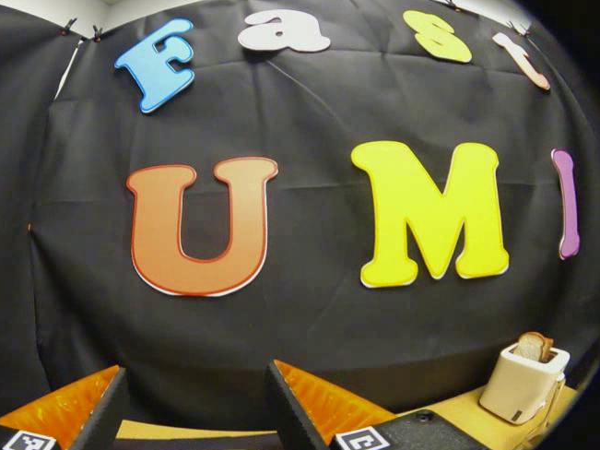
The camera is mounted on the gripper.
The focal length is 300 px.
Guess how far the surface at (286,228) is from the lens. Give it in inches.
19.9 inches
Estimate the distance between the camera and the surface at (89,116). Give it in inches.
21.7 inches
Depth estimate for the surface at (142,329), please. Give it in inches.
17.6 inches
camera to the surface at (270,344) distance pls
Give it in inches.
18.1 inches
